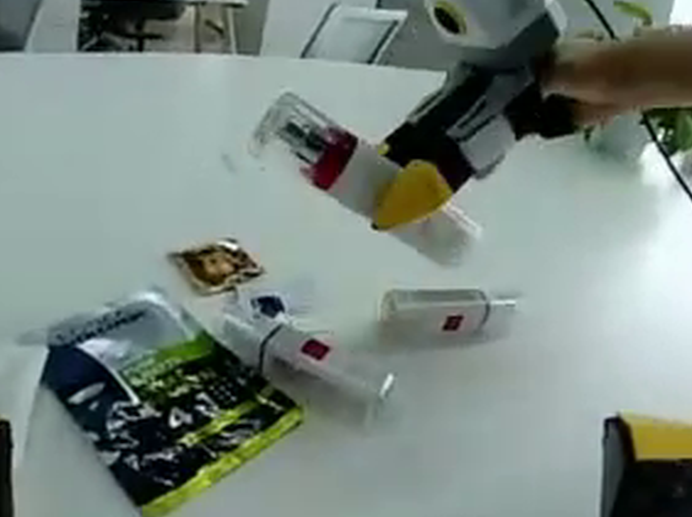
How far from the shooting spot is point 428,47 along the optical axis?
11.241 feet

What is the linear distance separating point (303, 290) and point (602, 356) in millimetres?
274

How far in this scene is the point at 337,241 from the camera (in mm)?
503

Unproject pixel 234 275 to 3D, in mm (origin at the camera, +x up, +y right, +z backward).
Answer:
(-15, -92, -421)

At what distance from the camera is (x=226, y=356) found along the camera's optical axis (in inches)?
13.27

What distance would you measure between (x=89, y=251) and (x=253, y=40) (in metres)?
2.767

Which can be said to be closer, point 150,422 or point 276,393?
point 150,422

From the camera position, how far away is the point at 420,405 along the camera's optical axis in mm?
342

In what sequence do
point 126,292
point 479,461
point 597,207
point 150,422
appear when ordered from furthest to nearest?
point 597,207
point 126,292
point 479,461
point 150,422

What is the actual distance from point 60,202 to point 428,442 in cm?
39.6

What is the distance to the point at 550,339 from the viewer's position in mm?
430

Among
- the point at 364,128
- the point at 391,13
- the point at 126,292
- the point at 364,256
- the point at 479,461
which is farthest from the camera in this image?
the point at 391,13

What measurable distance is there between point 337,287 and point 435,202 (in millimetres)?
164

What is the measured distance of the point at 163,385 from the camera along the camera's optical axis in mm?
302

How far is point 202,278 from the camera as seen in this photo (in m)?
0.407

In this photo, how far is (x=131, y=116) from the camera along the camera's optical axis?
66.9 centimetres

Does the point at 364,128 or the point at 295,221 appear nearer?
the point at 295,221

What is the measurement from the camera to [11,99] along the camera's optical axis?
25.30 inches

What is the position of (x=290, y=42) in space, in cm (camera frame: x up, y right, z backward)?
(126.5, -31.7, -284.5)

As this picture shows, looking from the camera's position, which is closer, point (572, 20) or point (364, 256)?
point (364, 256)

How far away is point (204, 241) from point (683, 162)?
4.125 feet

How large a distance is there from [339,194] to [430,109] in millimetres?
100

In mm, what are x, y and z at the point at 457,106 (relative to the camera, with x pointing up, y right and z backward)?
(103, 78, -339)
